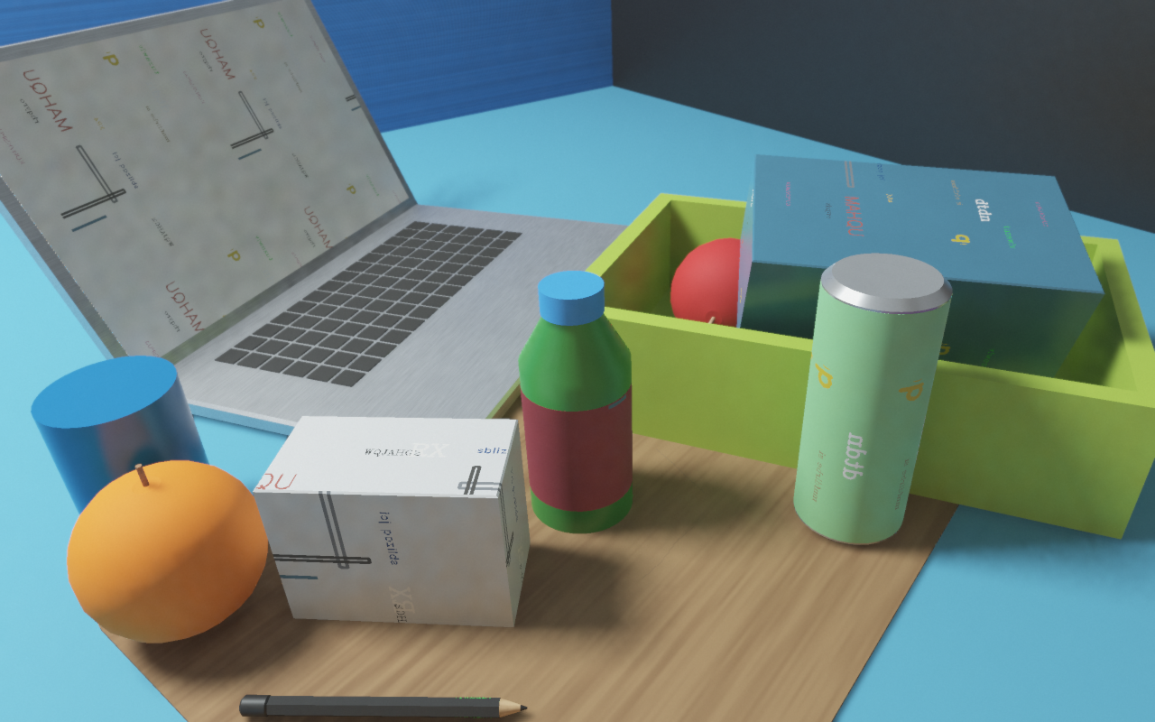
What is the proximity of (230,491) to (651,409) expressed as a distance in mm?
226

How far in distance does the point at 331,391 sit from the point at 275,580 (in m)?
0.15

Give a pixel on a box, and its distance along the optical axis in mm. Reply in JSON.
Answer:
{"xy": [399, 520], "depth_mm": 331}

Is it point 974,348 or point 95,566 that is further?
point 974,348

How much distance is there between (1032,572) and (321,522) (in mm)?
322

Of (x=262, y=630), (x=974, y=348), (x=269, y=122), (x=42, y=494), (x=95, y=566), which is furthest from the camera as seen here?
(x=269, y=122)

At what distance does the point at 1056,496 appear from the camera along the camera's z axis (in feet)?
1.28

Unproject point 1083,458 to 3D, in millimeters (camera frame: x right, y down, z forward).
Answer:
(236, 45, 377)

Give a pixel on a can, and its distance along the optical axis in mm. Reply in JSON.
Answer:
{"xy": [868, 393], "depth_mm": 345}

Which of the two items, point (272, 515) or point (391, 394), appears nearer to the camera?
point (272, 515)

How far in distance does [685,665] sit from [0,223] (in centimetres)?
86.9

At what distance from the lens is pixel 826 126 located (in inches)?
37.40

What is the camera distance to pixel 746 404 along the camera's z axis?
17.21 inches

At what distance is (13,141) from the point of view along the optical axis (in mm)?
489

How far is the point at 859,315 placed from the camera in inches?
13.00

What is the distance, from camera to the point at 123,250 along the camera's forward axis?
0.53 metres

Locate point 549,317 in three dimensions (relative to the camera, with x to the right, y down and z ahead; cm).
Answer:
(-1.2, -2.0, 36.2)

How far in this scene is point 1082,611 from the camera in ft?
1.17

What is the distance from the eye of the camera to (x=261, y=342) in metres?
0.57
